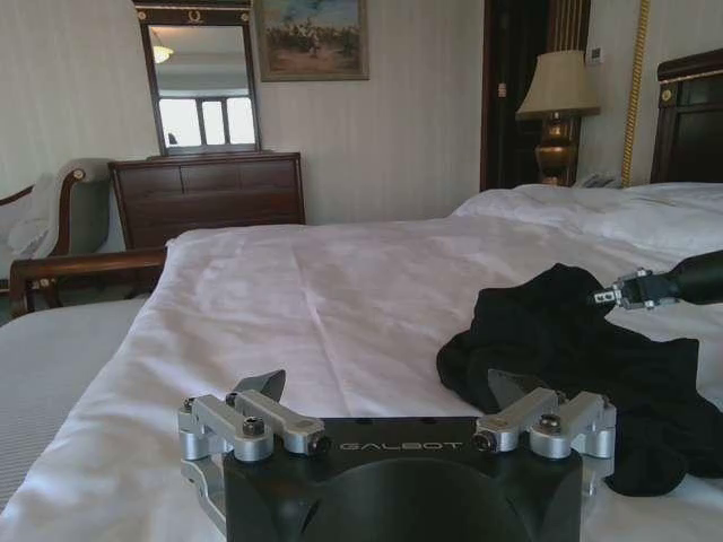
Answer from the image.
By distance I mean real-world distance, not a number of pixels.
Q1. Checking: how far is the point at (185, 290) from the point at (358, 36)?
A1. 2.98 meters

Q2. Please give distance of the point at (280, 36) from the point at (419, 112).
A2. 1.17 meters

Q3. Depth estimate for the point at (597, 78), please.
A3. 2.40 meters

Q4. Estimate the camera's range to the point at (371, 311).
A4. 0.70 meters

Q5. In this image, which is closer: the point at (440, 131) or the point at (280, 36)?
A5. The point at (280, 36)

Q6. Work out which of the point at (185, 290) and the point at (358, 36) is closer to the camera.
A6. The point at (185, 290)

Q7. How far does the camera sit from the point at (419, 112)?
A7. 3.51 meters

